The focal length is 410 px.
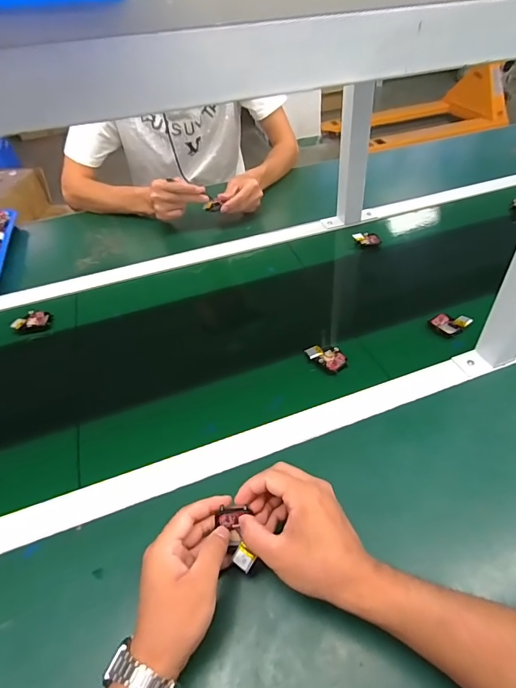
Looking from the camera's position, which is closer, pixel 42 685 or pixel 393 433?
pixel 42 685

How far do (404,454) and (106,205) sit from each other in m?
0.793

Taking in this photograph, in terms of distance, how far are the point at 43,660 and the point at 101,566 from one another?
3.13 inches

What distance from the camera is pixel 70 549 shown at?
42.8cm

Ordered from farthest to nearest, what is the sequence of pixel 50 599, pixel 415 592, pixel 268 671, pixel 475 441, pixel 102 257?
1. pixel 102 257
2. pixel 475 441
3. pixel 50 599
4. pixel 268 671
5. pixel 415 592

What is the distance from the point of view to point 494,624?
0.290m

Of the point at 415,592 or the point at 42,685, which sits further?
the point at 42,685

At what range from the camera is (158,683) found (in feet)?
0.989

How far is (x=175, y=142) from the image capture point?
3.159 ft

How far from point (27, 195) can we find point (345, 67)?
2193 millimetres

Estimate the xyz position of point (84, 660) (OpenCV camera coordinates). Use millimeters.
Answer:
(-149, 275, 365)

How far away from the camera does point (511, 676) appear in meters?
0.271

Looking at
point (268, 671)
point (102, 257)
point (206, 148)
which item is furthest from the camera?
point (206, 148)

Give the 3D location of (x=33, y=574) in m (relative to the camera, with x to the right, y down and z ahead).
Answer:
(-0.220, 0.229, 0.419)

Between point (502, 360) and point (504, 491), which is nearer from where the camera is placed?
point (504, 491)

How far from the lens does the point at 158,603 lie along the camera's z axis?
0.322 metres

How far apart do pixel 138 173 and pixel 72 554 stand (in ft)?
2.922

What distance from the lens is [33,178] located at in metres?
2.102

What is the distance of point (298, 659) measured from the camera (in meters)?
0.344

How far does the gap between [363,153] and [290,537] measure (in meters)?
0.663

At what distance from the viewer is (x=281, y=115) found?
989mm

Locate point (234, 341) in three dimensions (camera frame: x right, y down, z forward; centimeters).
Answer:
(-6.4, -1.0, 124.1)

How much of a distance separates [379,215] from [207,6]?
66.9cm
